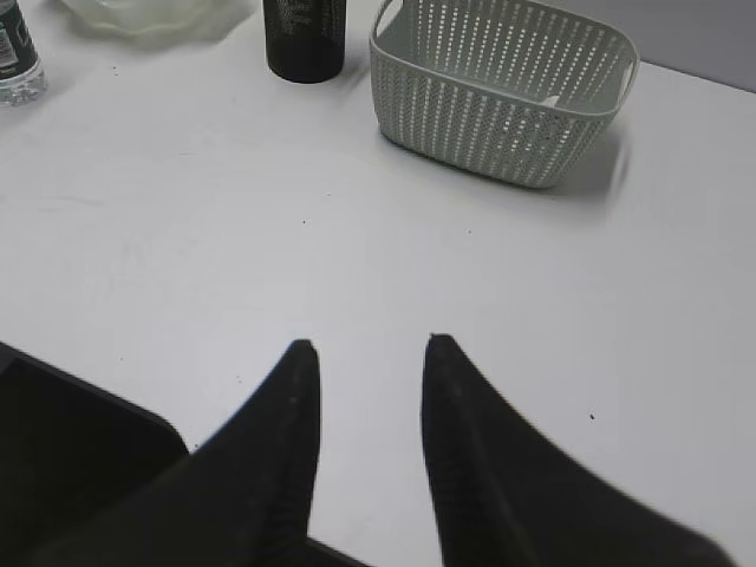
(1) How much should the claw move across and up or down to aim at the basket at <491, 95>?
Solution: right 9.0 centimeters and up 0.9 centimeters
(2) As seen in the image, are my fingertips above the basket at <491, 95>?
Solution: no
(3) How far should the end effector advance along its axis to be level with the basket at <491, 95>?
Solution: about 32.8 centimeters
